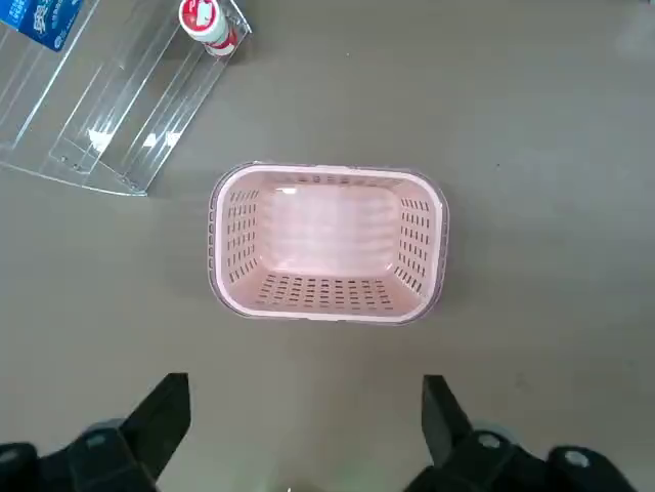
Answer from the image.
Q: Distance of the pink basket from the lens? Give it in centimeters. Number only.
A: 67.1
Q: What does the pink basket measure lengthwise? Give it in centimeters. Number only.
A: 29.6
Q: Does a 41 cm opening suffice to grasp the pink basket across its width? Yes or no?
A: yes
